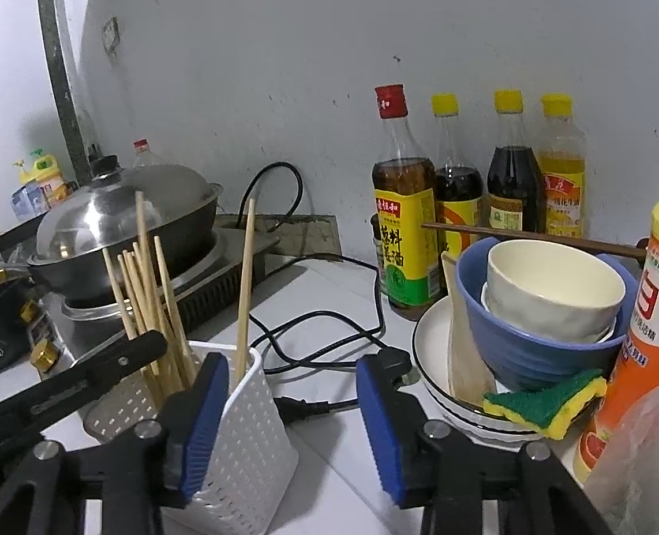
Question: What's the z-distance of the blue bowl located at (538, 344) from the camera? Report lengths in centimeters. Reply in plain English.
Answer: The z-distance from the camera to the blue bowl located at (538, 344) is 18.8 cm.

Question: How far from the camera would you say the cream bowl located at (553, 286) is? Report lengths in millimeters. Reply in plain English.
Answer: Seen from the camera, the cream bowl located at (553, 286) lies at a depth of 269 mm.

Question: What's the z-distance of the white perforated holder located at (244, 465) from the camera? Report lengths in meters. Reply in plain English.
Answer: In this image, the depth of the white perforated holder located at (244, 465) is roughly 0.187 m.

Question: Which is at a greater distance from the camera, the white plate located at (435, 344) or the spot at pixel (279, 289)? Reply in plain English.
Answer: Out of the white plate located at (435, 344) and the spot at pixel (279, 289), the one further from the camera is the spot at pixel (279, 289).

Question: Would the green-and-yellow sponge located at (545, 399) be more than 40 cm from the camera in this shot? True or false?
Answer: false

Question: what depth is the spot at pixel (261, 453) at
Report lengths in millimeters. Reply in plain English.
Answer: From the lens, the spot at pixel (261, 453) is about 205 mm away.

